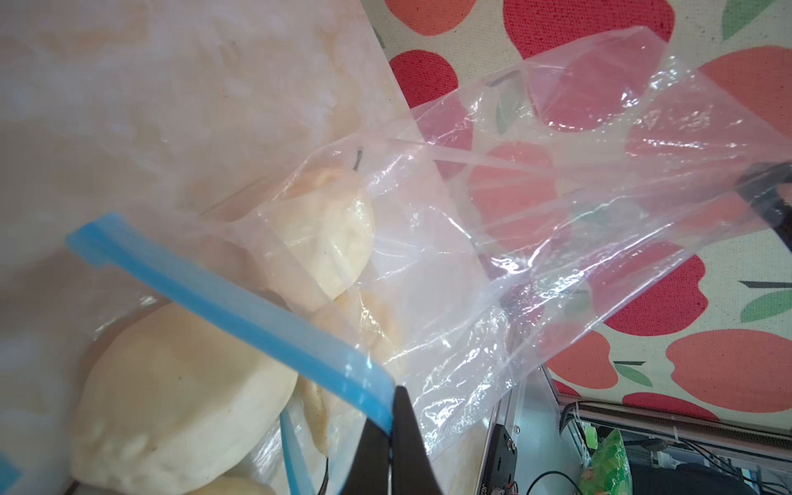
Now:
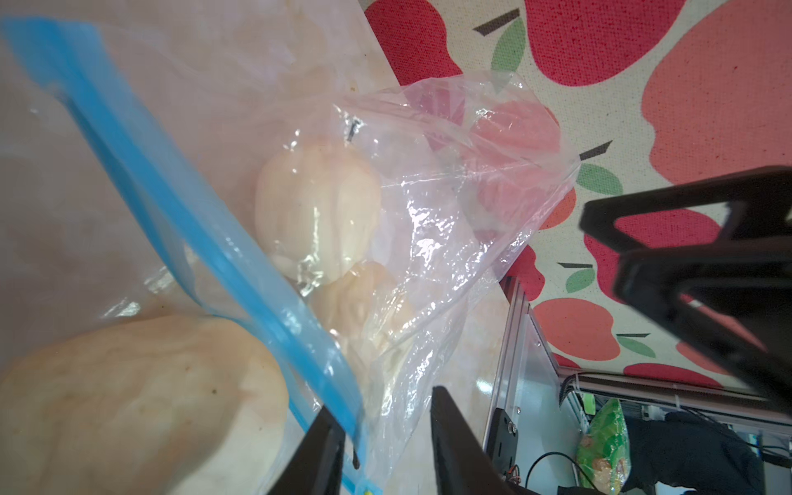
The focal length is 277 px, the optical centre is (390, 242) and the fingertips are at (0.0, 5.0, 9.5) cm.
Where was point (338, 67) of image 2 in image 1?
[368, 110]
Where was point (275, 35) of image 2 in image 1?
[322, 84]
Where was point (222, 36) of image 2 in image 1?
[285, 86]
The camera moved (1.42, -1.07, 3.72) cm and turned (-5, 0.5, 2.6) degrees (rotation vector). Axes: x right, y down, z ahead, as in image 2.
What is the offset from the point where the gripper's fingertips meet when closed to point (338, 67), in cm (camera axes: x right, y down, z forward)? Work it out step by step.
Same point in image 1: (368, 110)
Lens distortion: small
Corrected for the turn = (368, 110) rotated by (5, -0.5, -2.6) degrees = (358, 80)
Shift in x = 358 - 338 = 20 px
Pixels from centre = 358 - 390 = -32 px
Depth = (focal length · move right - pixels from centre · move ahead) / shift = (277 · 1.42 - (-32) · 3.72) / 20 = (393.34 - (-119.04)) / 20 = 512.38 / 20 = 25.6 cm
Right of the camera ≈ -4.8 cm
Down from the camera ≈ -15.1 cm
Offset = (right, down, depth) - fingertips = (-4.8, -15.1, 25.6) - (0.0, 5.0, 9.5) = (-4.8, -20.1, 16.1) cm
Would the fingertips close on that exact spot? no
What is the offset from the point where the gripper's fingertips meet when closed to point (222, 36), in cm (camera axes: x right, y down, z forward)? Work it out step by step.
Same point in image 1: (285, 86)
Lens distortion: small
Corrected for the turn = (285, 86) rotated by (5, -0.5, -2.6) degrees = (268, 57)
Shift in x = 268 - 222 = 46 px
Pixels from centre = 268 - 390 = -122 px
Depth = (focal length · move right - pixels from centre · move ahead) / shift = (277 · 1.42 - (-122) · 3.72) / 46 = (393.34 - (-453.84)) / 46 = 847.18 / 46 = 18.4 cm
Right of the camera ≈ -11.2 cm
Down from the camera ≈ -12.9 cm
Offset = (right, down, depth) - fingertips = (-11.2, -12.9, 18.4) - (0.0, 5.0, 9.5) = (-11.2, -17.9, 8.9) cm
Would the fingertips close on that exact spot? no
